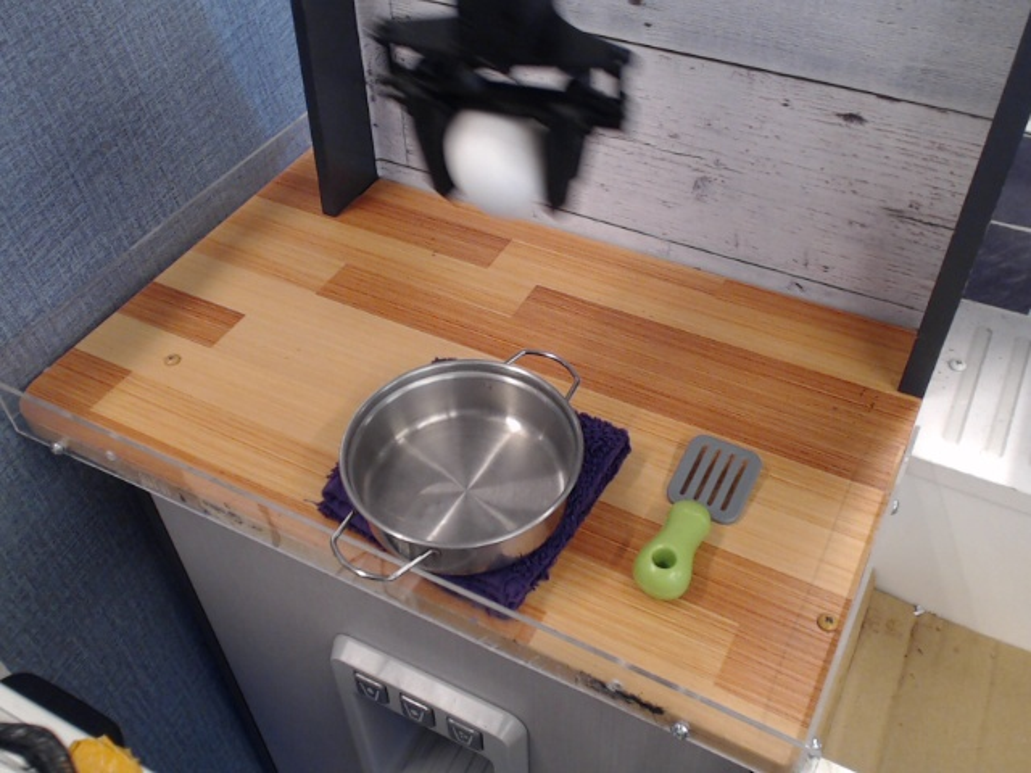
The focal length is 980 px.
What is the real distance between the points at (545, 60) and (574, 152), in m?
0.036
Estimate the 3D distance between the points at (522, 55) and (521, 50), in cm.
0.2
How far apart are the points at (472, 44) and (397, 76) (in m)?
0.043
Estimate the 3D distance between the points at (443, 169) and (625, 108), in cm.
8.1
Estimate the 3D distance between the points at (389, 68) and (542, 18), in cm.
6.6
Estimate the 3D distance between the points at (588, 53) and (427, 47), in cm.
6.1
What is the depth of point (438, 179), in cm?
40.9
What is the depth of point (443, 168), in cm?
40.3
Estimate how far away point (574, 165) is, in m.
0.382
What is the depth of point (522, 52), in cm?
35.5
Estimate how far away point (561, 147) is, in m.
0.375
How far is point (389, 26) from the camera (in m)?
0.378
